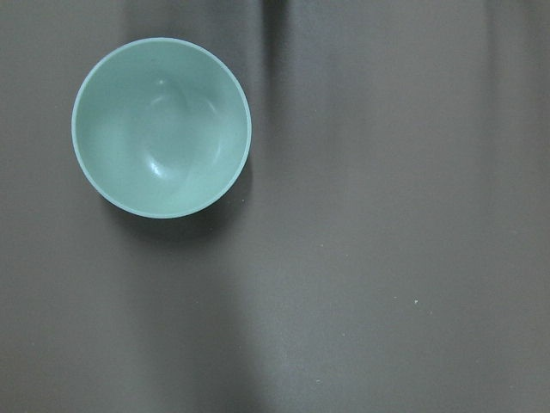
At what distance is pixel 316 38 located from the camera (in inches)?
13.97

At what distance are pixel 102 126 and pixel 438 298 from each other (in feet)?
1.08

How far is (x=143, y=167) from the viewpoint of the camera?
35.0 centimetres

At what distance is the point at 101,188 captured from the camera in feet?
1.00

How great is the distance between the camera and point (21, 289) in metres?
0.36

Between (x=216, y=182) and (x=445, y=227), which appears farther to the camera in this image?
(x=445, y=227)

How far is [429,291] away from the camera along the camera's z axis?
36.3 cm

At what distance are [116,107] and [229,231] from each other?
142mm

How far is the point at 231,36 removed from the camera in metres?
0.35

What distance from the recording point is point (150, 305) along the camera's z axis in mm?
359

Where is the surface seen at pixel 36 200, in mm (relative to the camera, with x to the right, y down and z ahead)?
(-214, -4, 355)

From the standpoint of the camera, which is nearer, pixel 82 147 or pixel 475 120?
pixel 82 147

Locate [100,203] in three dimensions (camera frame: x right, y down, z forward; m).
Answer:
(-0.157, -0.002, 0.357)

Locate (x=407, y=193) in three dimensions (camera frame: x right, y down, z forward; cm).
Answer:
(11.9, -1.1, 36.0)

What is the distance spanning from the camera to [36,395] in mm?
359

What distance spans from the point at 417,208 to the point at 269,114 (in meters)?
0.16

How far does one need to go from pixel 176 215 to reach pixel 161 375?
16.0cm

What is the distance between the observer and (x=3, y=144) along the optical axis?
35.4cm

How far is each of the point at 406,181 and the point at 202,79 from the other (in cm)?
20.0

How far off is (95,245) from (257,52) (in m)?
0.23

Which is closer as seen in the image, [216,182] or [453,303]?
[216,182]
